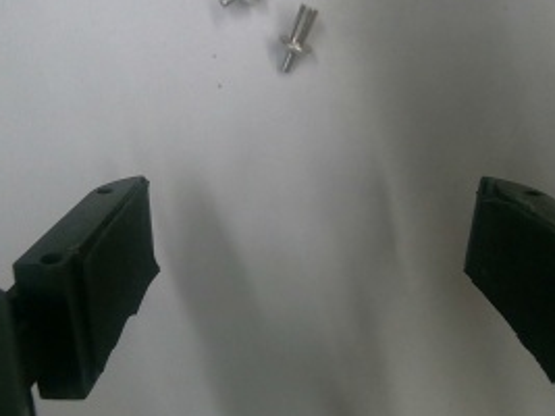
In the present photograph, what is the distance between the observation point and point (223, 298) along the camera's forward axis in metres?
0.125

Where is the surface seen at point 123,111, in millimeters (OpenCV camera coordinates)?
(-40, -25, 117)

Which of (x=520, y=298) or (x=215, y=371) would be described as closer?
(x=520, y=298)

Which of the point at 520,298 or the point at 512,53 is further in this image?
the point at 512,53

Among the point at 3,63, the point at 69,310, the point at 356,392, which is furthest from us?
the point at 356,392

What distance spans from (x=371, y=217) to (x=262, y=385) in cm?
5.7

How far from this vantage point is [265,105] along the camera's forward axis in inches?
4.71

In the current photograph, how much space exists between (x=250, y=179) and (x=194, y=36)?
1.58 inches

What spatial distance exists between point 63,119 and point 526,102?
0.414 ft

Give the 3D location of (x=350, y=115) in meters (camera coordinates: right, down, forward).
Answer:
(0.020, -0.025, 0.122)

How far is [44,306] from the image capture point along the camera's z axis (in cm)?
6.5

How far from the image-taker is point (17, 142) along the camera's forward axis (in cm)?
11.5

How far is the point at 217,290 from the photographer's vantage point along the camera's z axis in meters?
0.125

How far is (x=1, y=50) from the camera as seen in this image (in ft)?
0.367

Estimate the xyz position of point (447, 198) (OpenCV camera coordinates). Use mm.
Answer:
(48, -3, 128)

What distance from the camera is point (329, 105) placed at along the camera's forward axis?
0.398 feet

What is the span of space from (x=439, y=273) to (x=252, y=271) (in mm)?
54

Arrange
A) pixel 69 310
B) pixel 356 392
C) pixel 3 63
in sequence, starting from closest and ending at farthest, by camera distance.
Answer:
pixel 69 310, pixel 3 63, pixel 356 392

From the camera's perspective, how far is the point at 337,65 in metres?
0.120

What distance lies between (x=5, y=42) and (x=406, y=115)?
0.106 metres

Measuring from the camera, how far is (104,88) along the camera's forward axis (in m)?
0.115

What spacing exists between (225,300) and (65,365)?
6.0 cm

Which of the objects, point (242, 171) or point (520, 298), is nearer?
point (520, 298)
